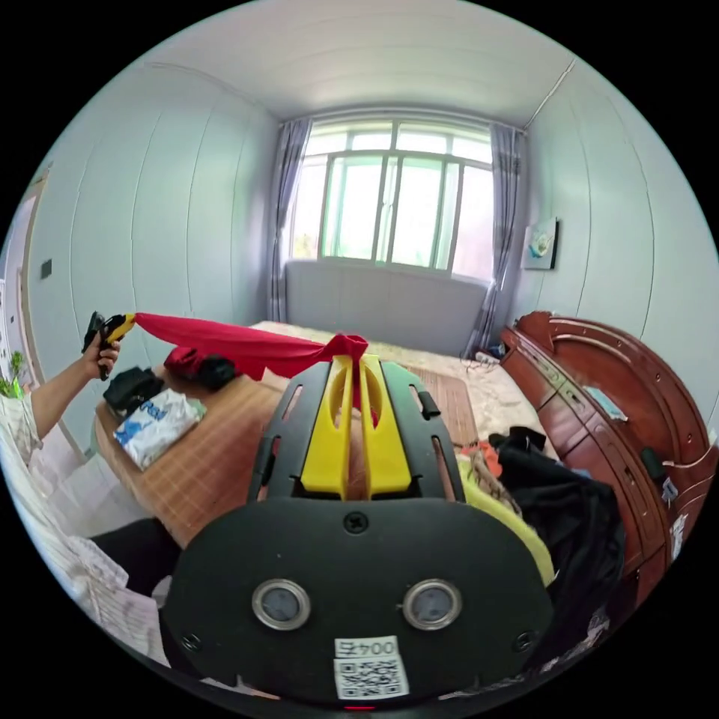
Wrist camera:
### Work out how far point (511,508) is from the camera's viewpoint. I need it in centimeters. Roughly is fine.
43 cm

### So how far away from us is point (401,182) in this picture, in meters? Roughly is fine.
1.97 m

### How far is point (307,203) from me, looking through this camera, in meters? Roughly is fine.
2.32 m

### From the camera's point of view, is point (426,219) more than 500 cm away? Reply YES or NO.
NO

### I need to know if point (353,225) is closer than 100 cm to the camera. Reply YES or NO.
NO

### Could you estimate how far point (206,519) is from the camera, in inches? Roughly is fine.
18 in

